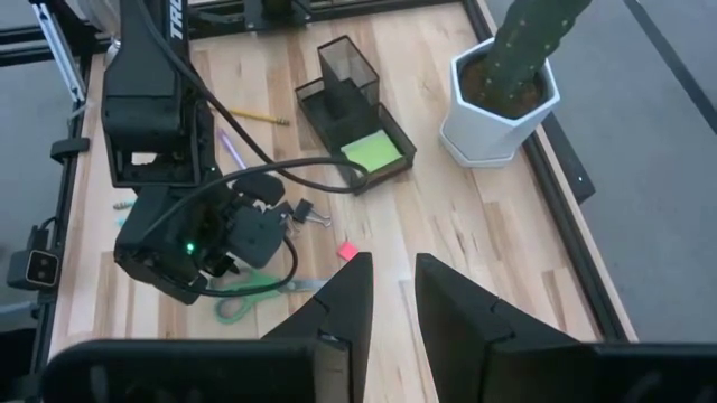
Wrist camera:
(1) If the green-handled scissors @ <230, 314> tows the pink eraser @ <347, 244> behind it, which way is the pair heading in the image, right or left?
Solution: Left.
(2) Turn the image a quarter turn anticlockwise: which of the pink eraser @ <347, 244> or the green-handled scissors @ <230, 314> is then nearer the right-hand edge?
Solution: The green-handled scissors.
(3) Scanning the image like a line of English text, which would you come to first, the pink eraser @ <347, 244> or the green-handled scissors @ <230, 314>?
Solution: The green-handled scissors.
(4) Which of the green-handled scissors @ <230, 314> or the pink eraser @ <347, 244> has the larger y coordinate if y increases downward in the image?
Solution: The green-handled scissors.
